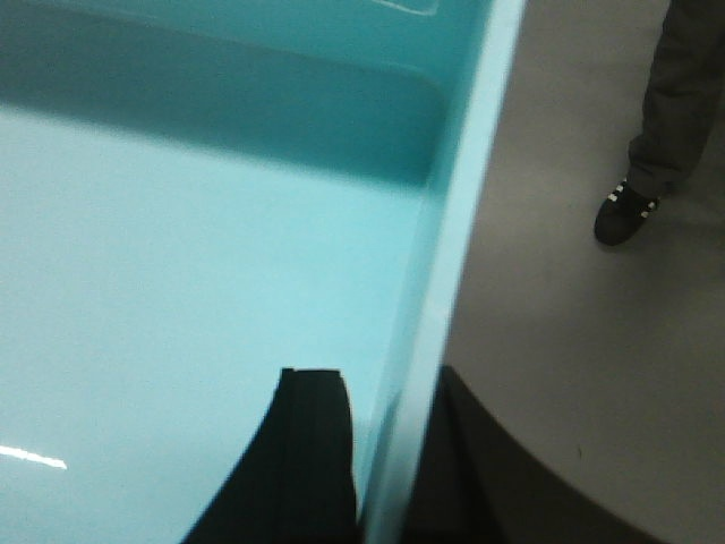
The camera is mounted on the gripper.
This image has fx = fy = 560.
[request] How far into the scene is the point at x=474, y=177, counting from the camera? Give it in m.
[reply] 0.113m.
[request] how about the point at x=495, y=392, is it farther than 0.8m from the camera
[reply] Yep.
[request] Of the point at x=684, y=493 and the point at x=636, y=52, which one is farther from the camera?
[reply] The point at x=636, y=52.
